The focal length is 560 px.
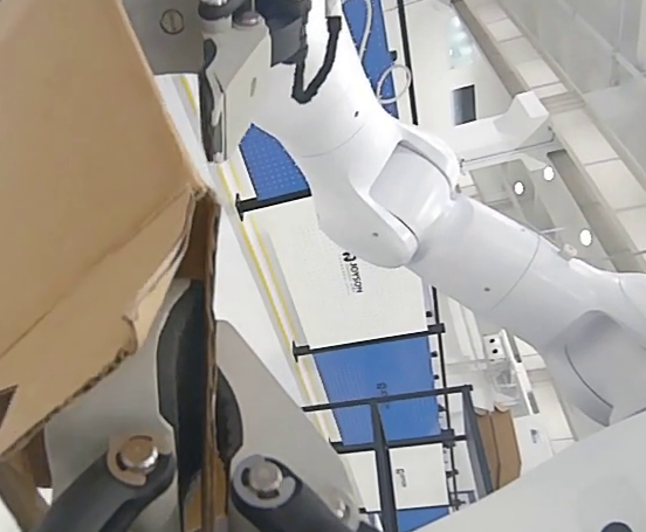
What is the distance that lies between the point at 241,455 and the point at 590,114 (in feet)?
22.011

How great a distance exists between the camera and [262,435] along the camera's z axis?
95 millimetres

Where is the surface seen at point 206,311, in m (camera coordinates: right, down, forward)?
(-0.024, 0.009, 0.113)

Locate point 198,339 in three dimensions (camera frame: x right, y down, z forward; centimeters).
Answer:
(-2.5, 1.5, 11.2)

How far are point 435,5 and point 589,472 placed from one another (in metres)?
7.171

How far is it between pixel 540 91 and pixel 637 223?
5.619 feet

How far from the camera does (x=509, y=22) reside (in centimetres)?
675.9

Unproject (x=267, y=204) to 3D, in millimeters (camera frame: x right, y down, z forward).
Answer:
(-354, -391, 3626)

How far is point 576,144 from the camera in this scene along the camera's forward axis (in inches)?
237.75

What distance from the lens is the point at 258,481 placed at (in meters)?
0.084

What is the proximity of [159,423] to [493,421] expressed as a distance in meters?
2.018

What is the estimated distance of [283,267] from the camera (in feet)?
13.223

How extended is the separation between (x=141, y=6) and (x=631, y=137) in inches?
248.78

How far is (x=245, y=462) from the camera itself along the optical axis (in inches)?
3.40

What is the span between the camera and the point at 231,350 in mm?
115

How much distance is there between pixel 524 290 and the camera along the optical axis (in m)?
0.530

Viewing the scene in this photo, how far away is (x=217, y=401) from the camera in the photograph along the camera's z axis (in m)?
0.104
